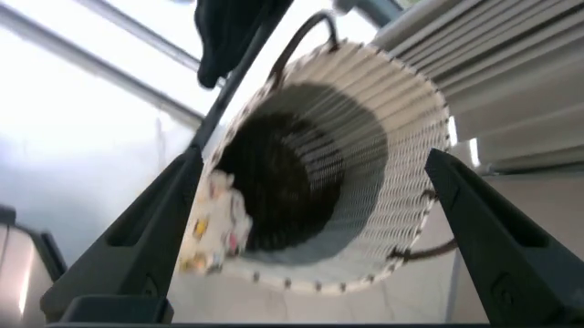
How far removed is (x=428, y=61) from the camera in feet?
3.286

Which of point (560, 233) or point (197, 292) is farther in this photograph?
point (560, 233)

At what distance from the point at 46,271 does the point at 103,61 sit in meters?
0.471

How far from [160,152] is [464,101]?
1.064 metres

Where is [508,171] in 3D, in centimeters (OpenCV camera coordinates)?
(83.7, 3.1, 113.2)

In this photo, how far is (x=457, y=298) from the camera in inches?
42.02

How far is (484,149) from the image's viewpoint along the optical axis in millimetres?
1219

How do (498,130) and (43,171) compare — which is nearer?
(43,171)

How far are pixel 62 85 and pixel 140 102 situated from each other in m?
0.153

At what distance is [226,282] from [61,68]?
2.039 feet

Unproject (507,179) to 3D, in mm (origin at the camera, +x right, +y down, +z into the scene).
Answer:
(825, 59, 1121)

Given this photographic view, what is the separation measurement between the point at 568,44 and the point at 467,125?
1.340ft

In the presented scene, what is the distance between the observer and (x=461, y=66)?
97.2cm

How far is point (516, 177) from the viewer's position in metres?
1.101

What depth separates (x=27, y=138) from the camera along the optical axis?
592mm

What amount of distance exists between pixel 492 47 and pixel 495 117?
0.330 meters

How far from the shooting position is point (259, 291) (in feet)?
2.591

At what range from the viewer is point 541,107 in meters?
1.029

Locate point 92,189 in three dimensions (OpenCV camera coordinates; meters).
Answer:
(-0.436, 0.056, 0.640)

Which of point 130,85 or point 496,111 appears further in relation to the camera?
point 496,111

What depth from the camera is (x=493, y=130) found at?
3.881ft
